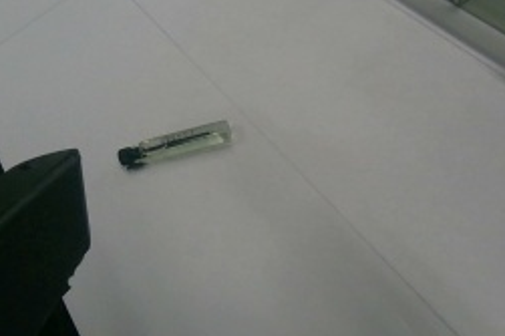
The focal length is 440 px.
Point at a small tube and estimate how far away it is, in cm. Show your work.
Location: (206, 137)
Edges: (119, 159), (230, 131)
Size in the image = √((230 − 119)² + (159 − 131)²) = 114 px
Real size ≈ 5.2 cm
Depth = focal length × real size ÷ size in the image = 440 × 5.2 ÷ 114 = 20.1 cm
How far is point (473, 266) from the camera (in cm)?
15.5
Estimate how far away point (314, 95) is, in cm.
20.2
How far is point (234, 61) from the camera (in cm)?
22.2
